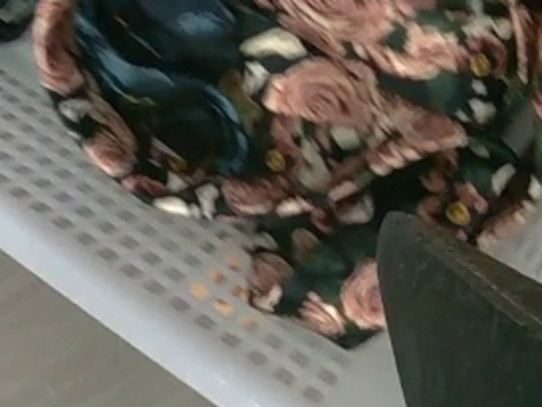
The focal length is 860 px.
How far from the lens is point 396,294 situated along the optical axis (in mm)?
146

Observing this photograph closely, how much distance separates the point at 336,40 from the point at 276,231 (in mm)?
75

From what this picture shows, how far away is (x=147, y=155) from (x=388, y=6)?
103 millimetres

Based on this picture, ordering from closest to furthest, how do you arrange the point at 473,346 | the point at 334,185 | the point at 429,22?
the point at 473,346 → the point at 429,22 → the point at 334,185

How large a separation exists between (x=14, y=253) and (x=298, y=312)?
100 millimetres

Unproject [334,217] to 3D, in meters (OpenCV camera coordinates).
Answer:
(0.021, 0.004, 0.308)

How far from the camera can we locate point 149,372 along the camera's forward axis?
40.0cm

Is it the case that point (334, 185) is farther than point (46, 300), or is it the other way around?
point (46, 300)

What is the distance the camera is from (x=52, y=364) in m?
0.414

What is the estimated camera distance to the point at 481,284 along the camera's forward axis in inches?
4.43

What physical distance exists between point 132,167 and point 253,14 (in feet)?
0.231

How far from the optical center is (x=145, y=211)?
33.3 centimetres

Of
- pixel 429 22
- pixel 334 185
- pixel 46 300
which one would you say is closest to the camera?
pixel 429 22

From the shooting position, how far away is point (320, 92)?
0.305 m

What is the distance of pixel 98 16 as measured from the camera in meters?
0.316

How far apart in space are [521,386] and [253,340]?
0.197 metres

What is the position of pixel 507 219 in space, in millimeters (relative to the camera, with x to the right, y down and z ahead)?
(74, 4, 291)

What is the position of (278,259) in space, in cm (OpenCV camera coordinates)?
(0.2, 1.9, 31.2)

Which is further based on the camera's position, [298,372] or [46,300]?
[46,300]

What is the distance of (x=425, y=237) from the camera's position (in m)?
0.134

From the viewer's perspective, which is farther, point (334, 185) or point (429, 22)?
point (334, 185)

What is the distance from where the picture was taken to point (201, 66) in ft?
1.077

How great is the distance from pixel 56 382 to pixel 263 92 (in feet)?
0.636
